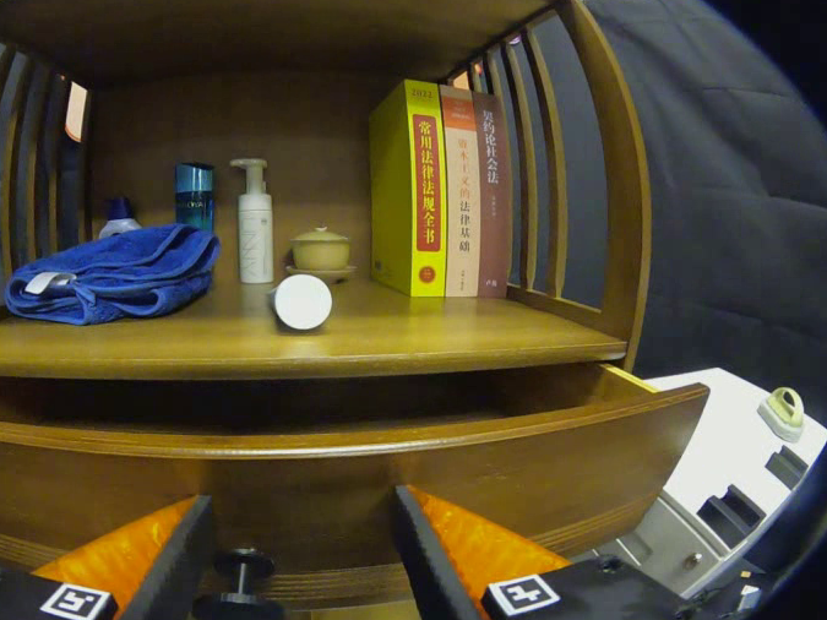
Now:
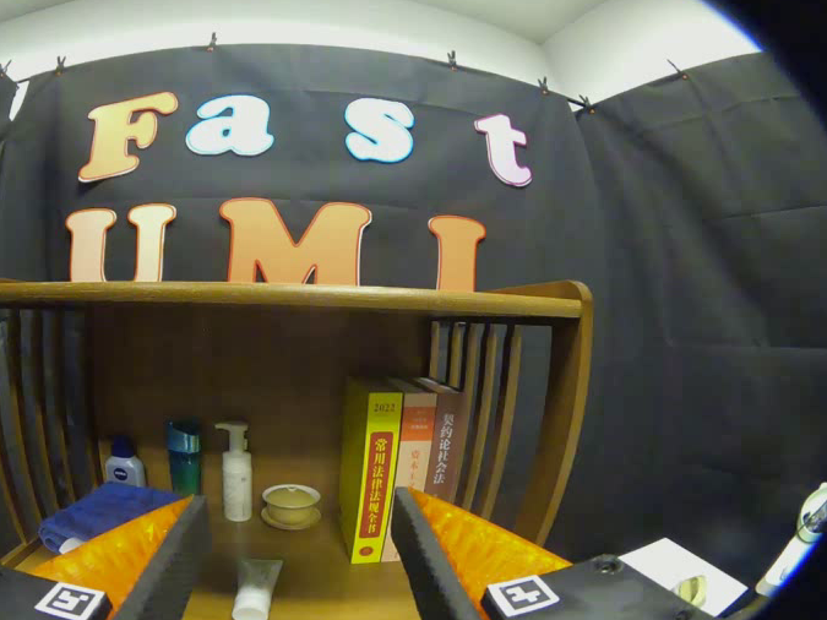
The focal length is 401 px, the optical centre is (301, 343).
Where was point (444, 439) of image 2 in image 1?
[488, 133]
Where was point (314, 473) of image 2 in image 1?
[343, 219]
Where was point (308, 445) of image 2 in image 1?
[333, 188]
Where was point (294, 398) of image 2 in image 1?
[315, 139]
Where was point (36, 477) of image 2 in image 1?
[15, 215]
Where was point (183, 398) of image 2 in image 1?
[192, 148]
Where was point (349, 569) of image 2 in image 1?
[409, 294]
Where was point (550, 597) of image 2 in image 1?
on the gripper
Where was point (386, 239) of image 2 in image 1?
hidden
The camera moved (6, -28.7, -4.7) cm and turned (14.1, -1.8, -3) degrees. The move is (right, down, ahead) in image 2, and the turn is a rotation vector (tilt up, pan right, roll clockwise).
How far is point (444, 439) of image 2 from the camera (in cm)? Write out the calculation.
Same point in image 1: (488, 133)
Lens distortion: too large to triangulate
Depth: about 43.4 cm
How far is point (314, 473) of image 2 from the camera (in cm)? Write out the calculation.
Same point in image 1: (343, 219)
Lens distortion: too large to triangulate
Depth: about 59.8 cm
